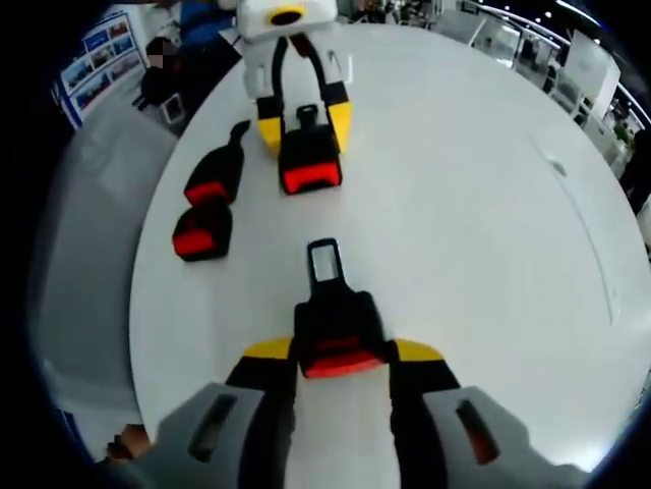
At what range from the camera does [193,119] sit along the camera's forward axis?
0.305 m

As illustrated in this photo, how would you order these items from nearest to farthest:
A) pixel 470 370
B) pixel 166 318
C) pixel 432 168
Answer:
pixel 470 370, pixel 166 318, pixel 432 168

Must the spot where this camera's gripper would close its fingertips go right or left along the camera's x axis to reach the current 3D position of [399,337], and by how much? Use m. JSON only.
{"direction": "right", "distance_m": 0.037}

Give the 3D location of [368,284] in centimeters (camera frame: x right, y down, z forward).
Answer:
(2.3, 2.4, 14.5)

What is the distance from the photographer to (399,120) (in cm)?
22.4

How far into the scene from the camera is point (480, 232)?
0.503 feet

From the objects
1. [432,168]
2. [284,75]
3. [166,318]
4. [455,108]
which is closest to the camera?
[166,318]

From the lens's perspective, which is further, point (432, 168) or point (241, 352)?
point (432, 168)

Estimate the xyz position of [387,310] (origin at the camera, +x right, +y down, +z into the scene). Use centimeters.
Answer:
(3.4, 4.1, 13.6)

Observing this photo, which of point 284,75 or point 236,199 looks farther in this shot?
point 284,75

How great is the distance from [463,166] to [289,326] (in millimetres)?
221

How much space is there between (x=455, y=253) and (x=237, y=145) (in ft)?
0.766

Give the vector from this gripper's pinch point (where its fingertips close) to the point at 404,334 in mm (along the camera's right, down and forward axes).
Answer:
(41, -6, 3)

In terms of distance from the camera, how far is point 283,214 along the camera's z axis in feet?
0.574

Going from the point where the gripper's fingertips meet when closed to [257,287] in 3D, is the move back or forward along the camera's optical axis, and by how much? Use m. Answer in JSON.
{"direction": "forward", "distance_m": 0.024}

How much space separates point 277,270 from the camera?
15.4 cm

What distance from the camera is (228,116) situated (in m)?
0.276

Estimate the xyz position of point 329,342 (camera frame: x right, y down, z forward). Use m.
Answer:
(-0.003, 0.049, 0.106)

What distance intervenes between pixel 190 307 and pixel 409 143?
265mm

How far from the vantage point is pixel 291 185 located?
168 millimetres

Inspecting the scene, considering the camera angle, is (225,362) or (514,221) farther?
(514,221)

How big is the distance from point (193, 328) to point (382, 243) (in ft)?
0.543

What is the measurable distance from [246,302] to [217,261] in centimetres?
4.7

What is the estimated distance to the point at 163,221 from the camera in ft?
0.630

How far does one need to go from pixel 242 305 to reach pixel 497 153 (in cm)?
32.4

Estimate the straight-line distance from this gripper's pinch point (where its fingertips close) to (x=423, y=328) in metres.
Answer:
0.055

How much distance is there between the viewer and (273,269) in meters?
0.155
